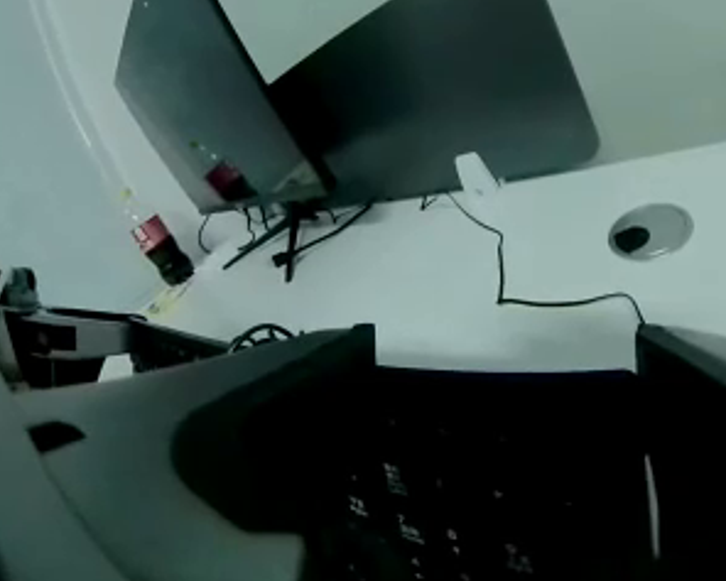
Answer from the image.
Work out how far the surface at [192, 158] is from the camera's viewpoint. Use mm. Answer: Around 699 mm.
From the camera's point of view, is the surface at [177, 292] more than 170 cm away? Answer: no
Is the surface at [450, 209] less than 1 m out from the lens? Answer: yes
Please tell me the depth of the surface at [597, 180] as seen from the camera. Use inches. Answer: The surface at [597, 180] sits about 12 in away.
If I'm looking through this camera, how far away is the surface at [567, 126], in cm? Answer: The camera is 30 cm from the surface at [567, 126].
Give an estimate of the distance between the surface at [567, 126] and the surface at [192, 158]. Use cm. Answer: It's about 67 cm.
